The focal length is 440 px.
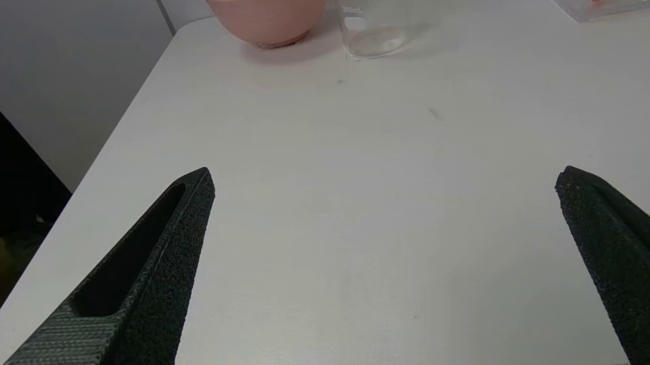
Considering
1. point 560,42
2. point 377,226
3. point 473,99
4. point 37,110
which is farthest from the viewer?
point 37,110

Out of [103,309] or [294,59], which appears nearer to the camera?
[103,309]

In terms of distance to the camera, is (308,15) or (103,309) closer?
(103,309)

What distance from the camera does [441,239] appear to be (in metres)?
0.267

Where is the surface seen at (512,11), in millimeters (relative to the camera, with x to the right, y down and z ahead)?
(197, -180, 449)

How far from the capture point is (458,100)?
36.5 centimetres

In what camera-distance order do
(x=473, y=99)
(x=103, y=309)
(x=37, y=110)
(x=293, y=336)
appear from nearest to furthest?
(x=103, y=309) < (x=293, y=336) < (x=473, y=99) < (x=37, y=110)

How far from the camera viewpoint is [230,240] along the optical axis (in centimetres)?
31.1

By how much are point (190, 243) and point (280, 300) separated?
0.555ft

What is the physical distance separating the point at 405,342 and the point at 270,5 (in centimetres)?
37.4

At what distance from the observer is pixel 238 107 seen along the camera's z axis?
0.442 meters

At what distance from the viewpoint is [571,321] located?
210 millimetres

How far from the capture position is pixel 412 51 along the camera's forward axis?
0.439m

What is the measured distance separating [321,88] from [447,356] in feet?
0.945

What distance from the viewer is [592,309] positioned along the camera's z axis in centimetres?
21.2

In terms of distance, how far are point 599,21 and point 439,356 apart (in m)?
0.364

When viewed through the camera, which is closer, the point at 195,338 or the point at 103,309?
the point at 103,309

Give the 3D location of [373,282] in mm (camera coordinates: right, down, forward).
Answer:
(29, 59, 257)

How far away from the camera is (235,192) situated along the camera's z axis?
1.144 ft

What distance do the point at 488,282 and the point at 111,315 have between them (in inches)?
8.22

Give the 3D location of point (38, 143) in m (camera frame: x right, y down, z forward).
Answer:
(-0.573, -0.078, 0.914)

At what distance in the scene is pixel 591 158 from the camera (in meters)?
0.283

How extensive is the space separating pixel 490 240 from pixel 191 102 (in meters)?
0.342
